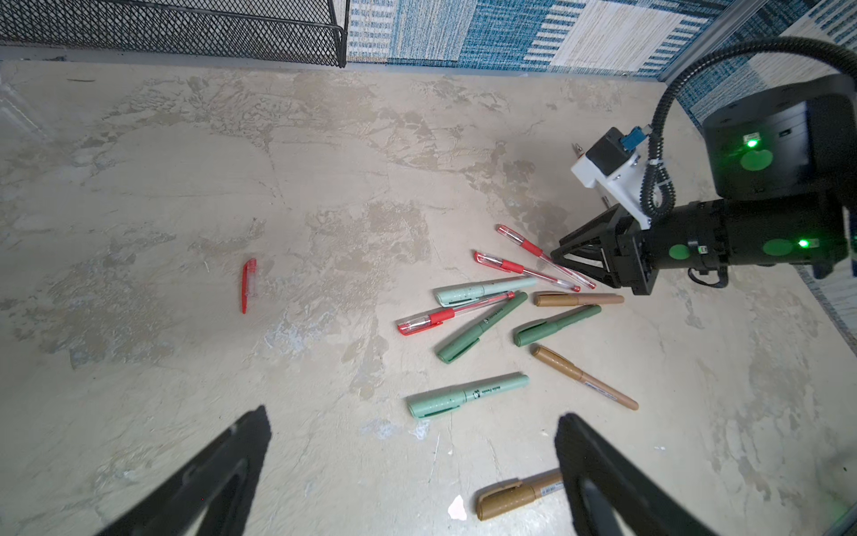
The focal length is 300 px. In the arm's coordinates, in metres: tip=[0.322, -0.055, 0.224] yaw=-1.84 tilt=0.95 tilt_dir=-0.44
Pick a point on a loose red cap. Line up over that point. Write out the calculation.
Loose red cap: at (247, 274)
Going straight down, the gripper lands at: (357, 424)
Offset right in the picture ~ -0.118 m
Offset up in the picture ~ 0.126 m
Picture right, in the arm's axes = (cos(yaw), sin(yaw)) = (cos(-1.84), sin(-1.84)) = (-0.266, -0.964)
Picture up, in the arm's axes = (-sin(yaw), cos(yaw)) = (0.964, -0.266)
Move = offset right * picture right + offset up * picture up = -0.118 * (-0.266, -0.964) + 0.126 * (0.964, -0.266) = (0.153, 0.080) m
New position = tip + move = (0.322, -0.055) + (0.153, 0.080) = (0.475, 0.025) m
Length of the move = sqrt(0.153**2 + 0.080**2) = 0.173 m
Lined up to begin with (within 0.02 m)? 0.173 >= 0.02, so no
